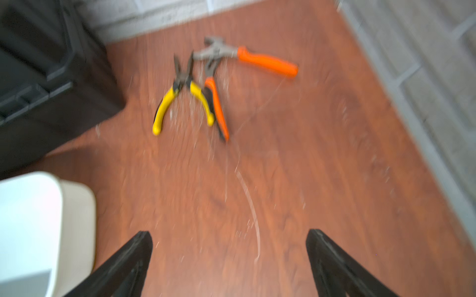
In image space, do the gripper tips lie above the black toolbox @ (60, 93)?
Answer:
No.
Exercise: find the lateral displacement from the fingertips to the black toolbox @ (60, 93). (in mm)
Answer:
Left 226 millimeters.
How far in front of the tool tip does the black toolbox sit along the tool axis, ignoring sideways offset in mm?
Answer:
159 millimeters.
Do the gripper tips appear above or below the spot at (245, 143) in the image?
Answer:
Below.
